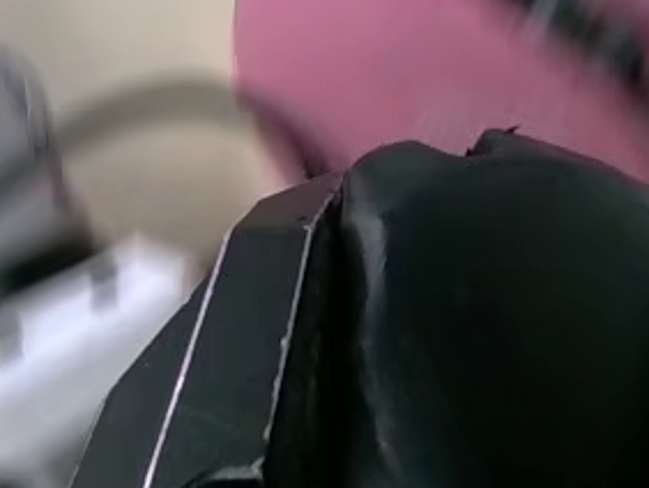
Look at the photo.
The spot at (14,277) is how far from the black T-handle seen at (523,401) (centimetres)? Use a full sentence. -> A string stretched from the black T-handle seen at (523,401) to the spot at (14,277) would measure 18.5 centimetres.
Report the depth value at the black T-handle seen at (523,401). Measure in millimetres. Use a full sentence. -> The z-distance from the camera to the black T-handle seen at (523,401) is 70 millimetres.
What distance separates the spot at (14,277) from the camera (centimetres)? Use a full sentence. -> The spot at (14,277) is at a depth of 23.1 centimetres.
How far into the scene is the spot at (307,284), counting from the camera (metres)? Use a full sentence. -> From the viewpoint of this photo, the spot at (307,284) is 0.072 metres away.
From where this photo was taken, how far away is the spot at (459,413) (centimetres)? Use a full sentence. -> The camera sees the spot at (459,413) at a depth of 6.9 centimetres.
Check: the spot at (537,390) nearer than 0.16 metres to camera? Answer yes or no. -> Yes
